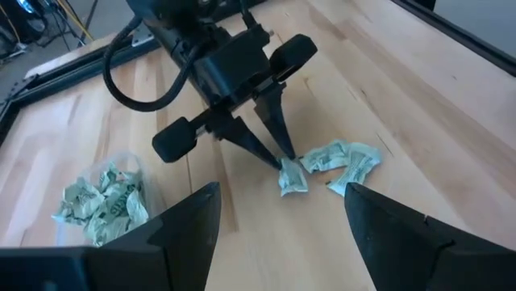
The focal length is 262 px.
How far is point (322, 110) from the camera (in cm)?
30.9
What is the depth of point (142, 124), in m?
0.388
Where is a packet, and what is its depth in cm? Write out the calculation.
Position in the image: (293, 179)
Endpoints: (279, 177), (302, 173)
Size in the image = √((302 − 279)² + (177 − 173)²) = 23 px
Physical size ≈ 2.3 cm
Depth = focal length × physical size / size in the image = 262 × 2.3 / 23 = 26.2 cm
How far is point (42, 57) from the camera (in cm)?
281.4
